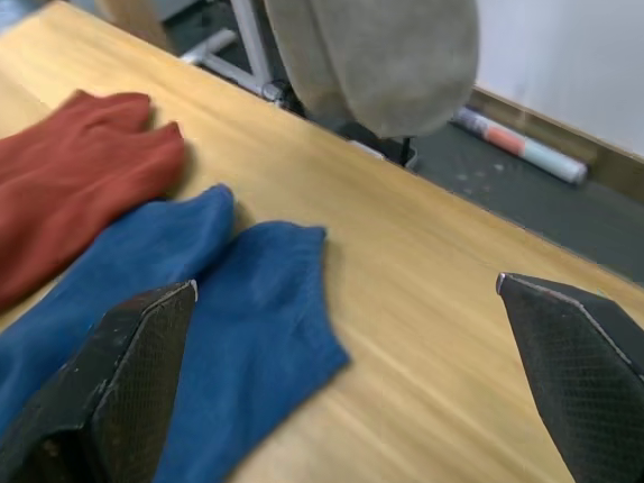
- How far back from the spot at (283, 171) is the spot at (540, 154) along the optical axis (centimeters)? Return JSON.
- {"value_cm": 74.2}
- what is distance of the spot at (1, 119) to the camera
[centimeters] Return JSON.
- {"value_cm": 37.6}
- delta depth the spot at (136, 14) vs the spot at (201, 152) (centimeters)? Return JSON.
- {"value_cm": 13.1}
- What's the 3D distance the spot at (39, 24) to the spot at (80, 32) (centimeters)? Return JSON.
- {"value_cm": 7.1}
- How far off is the spot at (39, 24) from whoever took this picture (centimeters)? Return JSON.
- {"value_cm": 47.4}
- How far would I have to move to get from the spot at (201, 152) to the spot at (283, 171) in a straight line (centimeters)? Return JSON.
- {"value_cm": 6.6}
- What depth does the camera see the spot at (80, 32) at (centimeters)? Return JSON.
- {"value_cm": 44.7}
